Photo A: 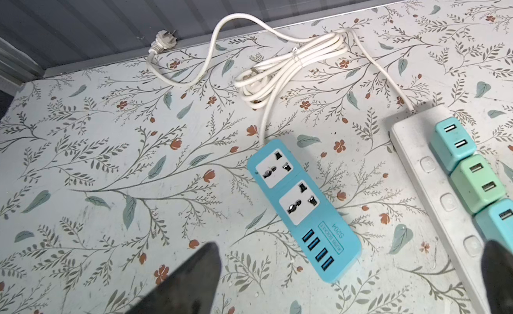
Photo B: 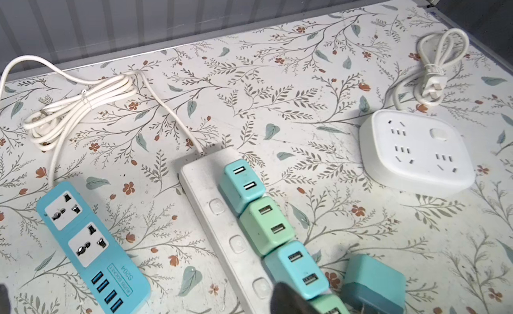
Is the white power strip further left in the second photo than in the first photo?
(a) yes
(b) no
(a) yes
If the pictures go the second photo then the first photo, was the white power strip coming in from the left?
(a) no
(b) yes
(b) yes
